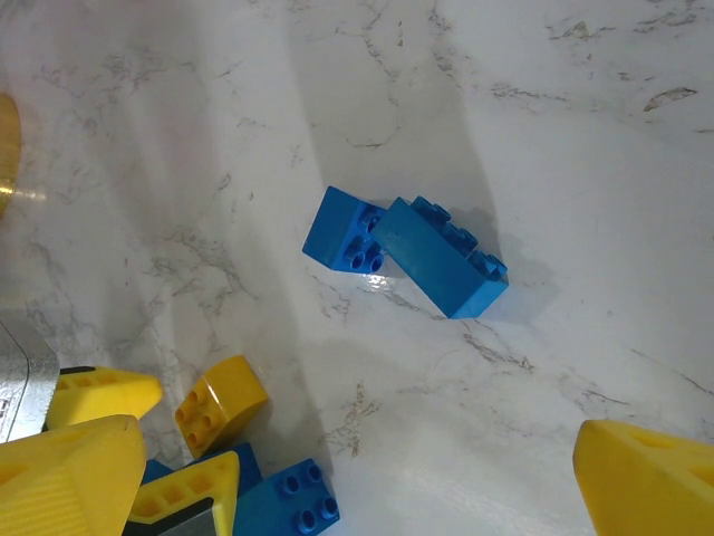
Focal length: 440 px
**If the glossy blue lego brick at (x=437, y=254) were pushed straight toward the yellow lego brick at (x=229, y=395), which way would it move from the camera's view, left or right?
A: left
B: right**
A

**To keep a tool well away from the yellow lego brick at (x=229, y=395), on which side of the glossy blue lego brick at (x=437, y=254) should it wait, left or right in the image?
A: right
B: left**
A

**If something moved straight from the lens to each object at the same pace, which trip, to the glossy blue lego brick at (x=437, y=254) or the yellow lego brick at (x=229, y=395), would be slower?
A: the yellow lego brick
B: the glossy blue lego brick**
A

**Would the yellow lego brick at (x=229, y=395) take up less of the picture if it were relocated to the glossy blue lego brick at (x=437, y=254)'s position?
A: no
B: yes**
A

